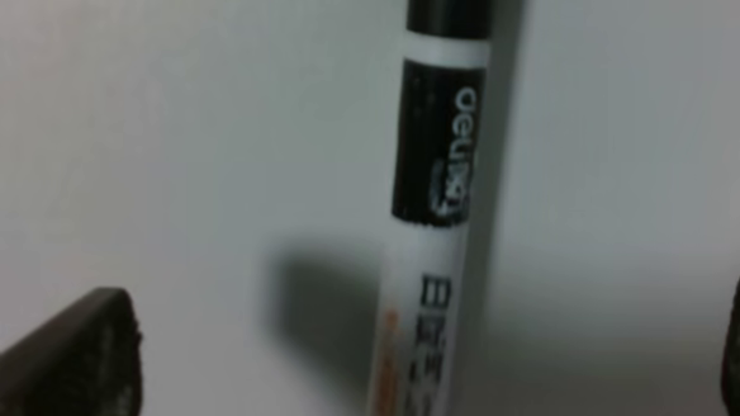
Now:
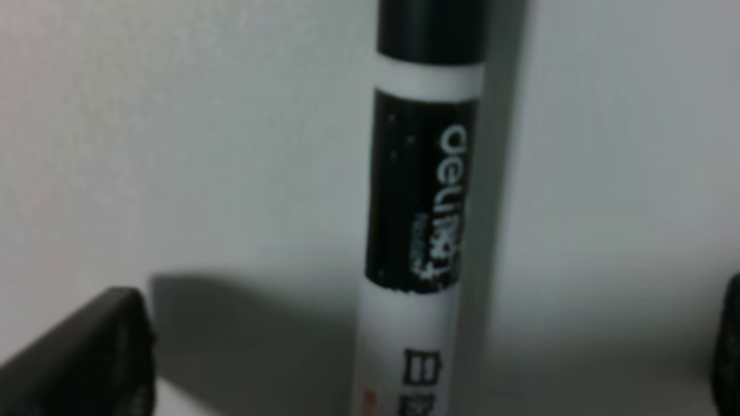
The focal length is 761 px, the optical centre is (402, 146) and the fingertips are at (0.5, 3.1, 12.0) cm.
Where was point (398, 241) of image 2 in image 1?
[419, 183]
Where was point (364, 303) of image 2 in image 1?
[390, 238]
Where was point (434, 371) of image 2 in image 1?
[445, 296]
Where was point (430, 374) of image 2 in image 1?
[442, 299]
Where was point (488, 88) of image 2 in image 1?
[494, 64]
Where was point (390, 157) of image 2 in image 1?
[415, 113]
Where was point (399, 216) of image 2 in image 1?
[421, 162]
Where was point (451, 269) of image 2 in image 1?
[462, 209]
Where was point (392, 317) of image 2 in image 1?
[412, 246]
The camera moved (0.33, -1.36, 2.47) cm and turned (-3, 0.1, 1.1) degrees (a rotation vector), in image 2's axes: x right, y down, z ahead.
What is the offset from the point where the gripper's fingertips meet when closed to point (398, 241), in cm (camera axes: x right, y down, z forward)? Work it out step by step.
Match in image 1: (419, 183)
Lens distortion: small
With the camera's turn undone = (419, 183) rotated by (3, -0.1, -1.1) degrees = (418, 143)
Parallax in y = 143 - 241 = -98 px
Pixels from centre = 143 - 146 = -3 px
Depth = (focal length · move down - pixels from centre · move ahead) / parallax = (761 · (-1.36) - (-3) · 2.47) / (-98) = (-1034.96 - (-7.41)) / (-98) = -1027.55 / (-98) = 10.5 cm
Right of the camera = (x - centre x) · depth / focal length = (398 - 402) · 10.5 / 761 = -0.1 cm
Down from the camera = (y - centre y) · depth / focal length = (241 - 146) · 10.5 / 761 = 1.3 cm
Offset = (right, down, depth) - fingertips = (-0.1, 1.3, 10.5) - (0.5, 3.1, 12.0) = (-0.6, -1.8, -1.5) cm
Between the fingers? no
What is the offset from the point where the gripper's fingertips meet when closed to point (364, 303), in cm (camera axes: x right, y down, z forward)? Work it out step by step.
Match in image 1: (390, 238)
Lens distortion: small
With the camera's turn undone = (390, 238) rotated by (3, -0.1, -1.1) degrees = (390, 198)
Parallax in y = 198 - 303 = -105 px
Pixels from centre = 198 - 146 = 52 px
Depth = (focal length · move down - pixels from centre · move ahead) / parallax = (761 · (-1.36) - 52 · 2.47) / (-105) = (-1034.96 - 128.44) / (-105) = -1163.4 / (-105) = 11.1 cm
Right of the camera = (x - centre x) · depth / focal length = (364 - 402) · 11.1 / 761 = -0.6 cm
Down from the camera = (y - centre y) · depth / focal length = (303 - 146) · 11.1 / 761 = 2.3 cm
Offset = (right, down, depth) - fingertips = (-0.6, 2.3, 11.1) - (0.5, 3.1, 12.0) = (-1.1, -0.8, -0.9) cm
Between the fingers? maybe
